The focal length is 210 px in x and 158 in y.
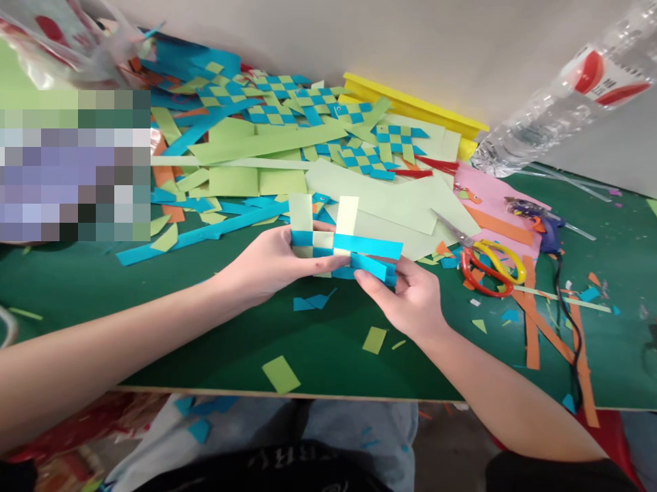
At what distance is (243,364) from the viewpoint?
0.23 meters

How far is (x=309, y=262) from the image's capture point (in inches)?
7.19

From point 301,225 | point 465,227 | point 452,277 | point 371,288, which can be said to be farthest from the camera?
point 465,227

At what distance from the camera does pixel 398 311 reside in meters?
0.18

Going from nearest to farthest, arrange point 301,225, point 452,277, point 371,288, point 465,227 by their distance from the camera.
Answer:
1. point 371,288
2. point 301,225
3. point 452,277
4. point 465,227

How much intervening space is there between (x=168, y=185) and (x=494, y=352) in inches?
19.04

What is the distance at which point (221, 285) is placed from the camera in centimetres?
18.2

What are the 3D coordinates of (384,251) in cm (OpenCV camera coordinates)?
(4.9, 0.7, 18.1)

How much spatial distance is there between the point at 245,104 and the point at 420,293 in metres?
0.41

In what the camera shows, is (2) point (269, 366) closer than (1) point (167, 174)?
Yes

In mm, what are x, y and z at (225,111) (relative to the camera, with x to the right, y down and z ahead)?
(-135, -242, 331)

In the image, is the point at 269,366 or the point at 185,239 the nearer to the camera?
the point at 269,366

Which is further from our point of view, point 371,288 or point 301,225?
point 301,225

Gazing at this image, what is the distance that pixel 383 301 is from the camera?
0.18 metres

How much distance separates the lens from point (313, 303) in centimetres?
24.8

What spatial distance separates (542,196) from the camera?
0.36 m

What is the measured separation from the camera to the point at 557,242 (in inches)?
11.27

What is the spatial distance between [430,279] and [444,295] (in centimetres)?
11.2

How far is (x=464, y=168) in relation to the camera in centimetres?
35.5

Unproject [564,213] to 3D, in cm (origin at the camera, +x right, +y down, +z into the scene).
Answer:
(46.4, -8.6, 34.1)

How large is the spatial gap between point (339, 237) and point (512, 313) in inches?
11.26

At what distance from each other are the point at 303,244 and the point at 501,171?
0.42 meters

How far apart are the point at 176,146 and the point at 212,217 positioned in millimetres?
136
